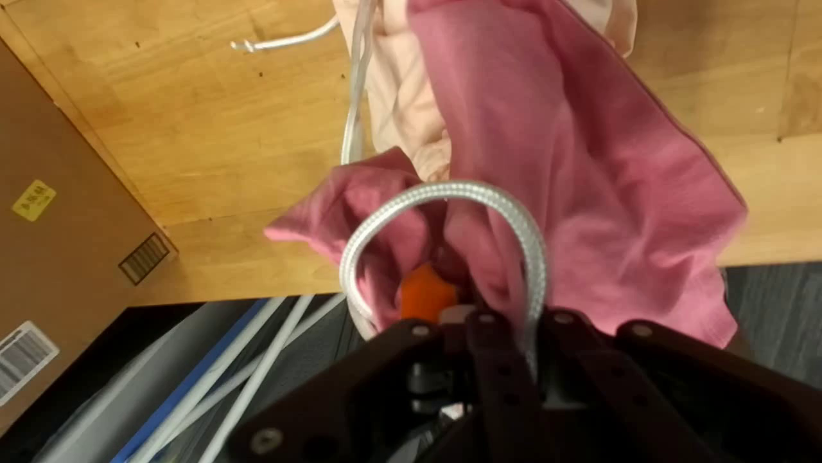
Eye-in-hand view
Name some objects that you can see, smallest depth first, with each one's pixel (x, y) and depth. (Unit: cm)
1. white cable: [527, 233]; 12.9 cm
2. white cable: [323, 30]; 46.1 cm
3. cardboard box: [77, 247]; 58.6 cm

